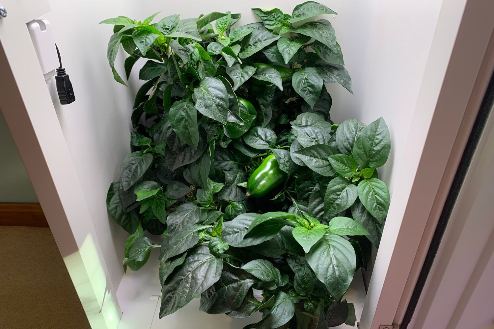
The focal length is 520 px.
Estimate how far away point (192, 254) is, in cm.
83.3
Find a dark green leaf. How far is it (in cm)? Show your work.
Location: (190, 279)
Edge pixels: (159, 317), (213, 255)
Size in the image = √((213 - 159)² + (317 - 255)²) = 82 px
Physical size ≈ 12.7 cm
Depth = focal length × physical size / size in the image = 520 × 12.7 / 82 = 80.5 cm
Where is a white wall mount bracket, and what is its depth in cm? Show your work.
Location: (44, 46)
Edge pixels: (37, 19), (50, 81)
Size in the image = √((50 - 37)² + (81 - 19)²) = 63 px
Physical size ≈ 8.7 cm
Depth = focal length × physical size / size in the image = 520 × 8.7 / 63 = 71.8 cm
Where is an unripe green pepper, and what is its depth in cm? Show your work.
Location: (265, 178)
Edge pixels: (249, 195), (277, 163)
Size in the image = √((277 - 249)² + (195 - 163)²) = 43 px
Physical size ≈ 7.7 cm
Depth = focal length × physical size / size in the image = 520 × 7.7 / 43 = 93.1 cm
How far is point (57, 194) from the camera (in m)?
0.721
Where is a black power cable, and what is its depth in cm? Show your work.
Location: (64, 84)
Edge pixels: (55, 43), (68, 103)
Size in the image = √((68 - 55)² + (103 - 43)²) = 61 px
Physical size ≈ 8.9 cm
Depth = focal length × physical size / size in the image = 520 × 8.9 / 61 = 75.9 cm
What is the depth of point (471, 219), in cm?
68.8
